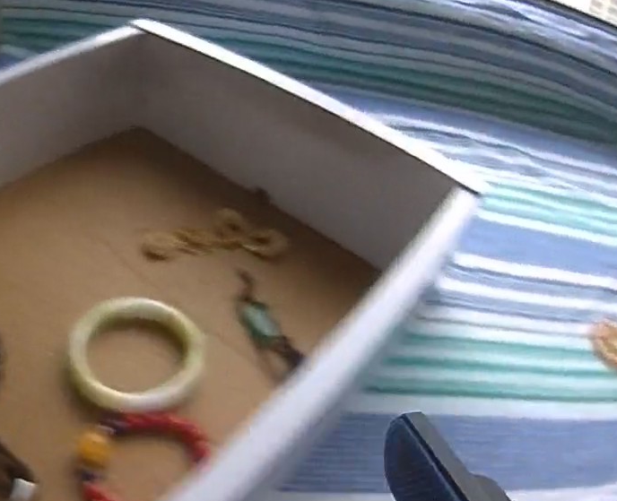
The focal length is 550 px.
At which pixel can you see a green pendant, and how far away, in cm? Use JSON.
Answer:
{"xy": [263, 328], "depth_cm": 33.4}

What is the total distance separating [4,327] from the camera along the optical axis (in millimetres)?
291

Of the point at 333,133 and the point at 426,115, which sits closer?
the point at 333,133

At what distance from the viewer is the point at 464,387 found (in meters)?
0.348

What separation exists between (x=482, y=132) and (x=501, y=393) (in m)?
0.349

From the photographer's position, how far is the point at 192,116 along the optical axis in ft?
1.417

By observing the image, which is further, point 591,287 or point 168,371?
point 591,287

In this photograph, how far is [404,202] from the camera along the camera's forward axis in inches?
14.22

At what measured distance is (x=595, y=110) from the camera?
66.8cm

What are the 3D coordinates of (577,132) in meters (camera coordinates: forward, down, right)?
(0.679, -0.155, 0.373)

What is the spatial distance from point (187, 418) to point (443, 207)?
0.199 metres

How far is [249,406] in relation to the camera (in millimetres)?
296

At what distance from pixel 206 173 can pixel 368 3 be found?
29.5 centimetres

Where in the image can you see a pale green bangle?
[137,364]

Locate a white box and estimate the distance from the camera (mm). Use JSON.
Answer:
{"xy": [25, 99], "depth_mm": 351}

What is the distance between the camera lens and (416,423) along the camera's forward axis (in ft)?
0.361

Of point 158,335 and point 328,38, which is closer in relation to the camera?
point 158,335

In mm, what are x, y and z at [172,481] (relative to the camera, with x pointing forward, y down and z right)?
(253, 115, -63)

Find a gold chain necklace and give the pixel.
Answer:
(218, 238)

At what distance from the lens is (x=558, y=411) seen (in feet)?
1.149

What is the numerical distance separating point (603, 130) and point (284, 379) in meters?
0.614

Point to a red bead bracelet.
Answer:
(146, 458)
